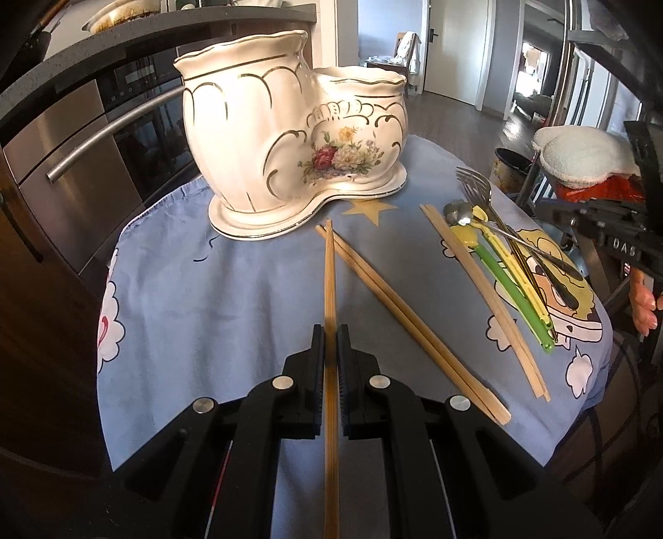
1. What's the distance from my viewpoint to the blue cartoon-print tablecloth seen at (207,299)? Round it.
About 0.16 m
2. the depth at the flower-shaped bowl seen at (460,212)? Round it.
About 0.21 m
3. Quick one: depth of the yellow plastic spoon seen at (518,274)? Round it.
About 0.17 m
4. Depth to the painted flower bouquet seen at (344,158), please. Round it.
About 0.17 m
5. Length of the straight line joining the slotted metal utensil seen at (473,187) and the blue cartoon-print tablecloth seen at (207,299)? Round it.
About 0.29 m
6. Say the depth of the slotted metal utensil seen at (473,187). Round it.
About 0.25 m
